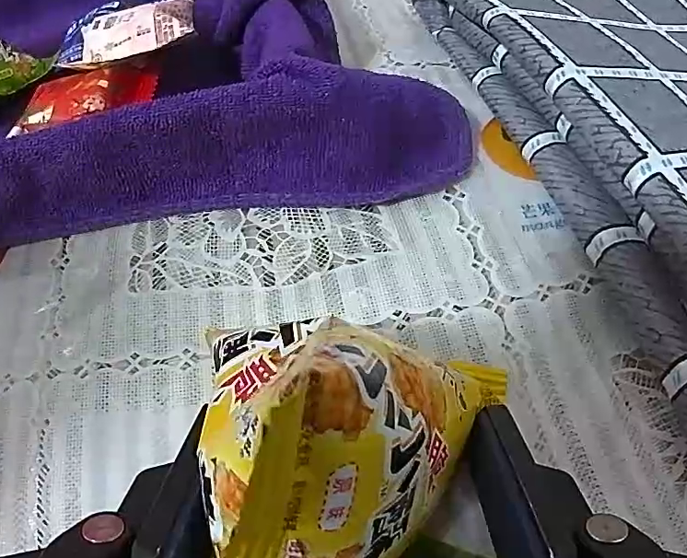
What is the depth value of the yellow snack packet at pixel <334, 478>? around 7.3 cm
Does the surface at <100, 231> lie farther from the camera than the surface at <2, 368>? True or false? true
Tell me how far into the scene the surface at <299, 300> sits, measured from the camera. around 14.8 cm
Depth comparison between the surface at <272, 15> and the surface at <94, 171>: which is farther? the surface at <272, 15>
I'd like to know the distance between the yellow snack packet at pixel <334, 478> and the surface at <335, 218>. around 10.2 cm
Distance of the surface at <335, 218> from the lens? around 16.5 cm
